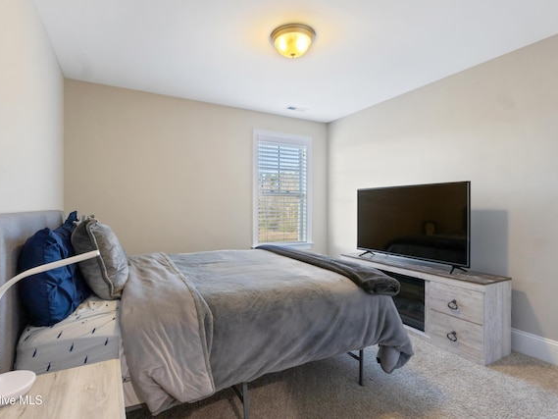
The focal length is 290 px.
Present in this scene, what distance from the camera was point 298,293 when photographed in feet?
5.67

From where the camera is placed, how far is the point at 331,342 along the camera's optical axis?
175 centimetres

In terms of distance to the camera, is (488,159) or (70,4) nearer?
(70,4)

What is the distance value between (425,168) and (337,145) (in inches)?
59.3

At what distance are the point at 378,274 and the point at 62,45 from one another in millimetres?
3092

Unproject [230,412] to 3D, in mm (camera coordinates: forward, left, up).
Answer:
(1697, 282, -1176)

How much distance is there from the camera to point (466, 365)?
2.33m

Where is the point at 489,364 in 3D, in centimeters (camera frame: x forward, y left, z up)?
(235, -163, -120)

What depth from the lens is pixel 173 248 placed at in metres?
3.57

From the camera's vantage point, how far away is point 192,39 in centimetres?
235

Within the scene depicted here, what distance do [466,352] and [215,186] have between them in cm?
310

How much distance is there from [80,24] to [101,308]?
207 cm

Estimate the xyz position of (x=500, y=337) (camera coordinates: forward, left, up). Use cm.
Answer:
(243, -177, -102)

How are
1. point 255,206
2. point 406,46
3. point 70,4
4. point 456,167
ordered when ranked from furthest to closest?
point 255,206
point 456,167
point 406,46
point 70,4

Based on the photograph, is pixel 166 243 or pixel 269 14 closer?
pixel 269 14

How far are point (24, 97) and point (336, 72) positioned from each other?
252 centimetres

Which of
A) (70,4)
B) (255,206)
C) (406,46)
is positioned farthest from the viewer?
(255,206)

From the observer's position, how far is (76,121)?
305 cm

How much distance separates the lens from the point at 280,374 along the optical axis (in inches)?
82.5

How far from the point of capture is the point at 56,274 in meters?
1.27

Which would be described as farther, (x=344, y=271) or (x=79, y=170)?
(x=79, y=170)

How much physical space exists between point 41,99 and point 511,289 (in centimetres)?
400

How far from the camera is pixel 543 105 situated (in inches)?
96.7
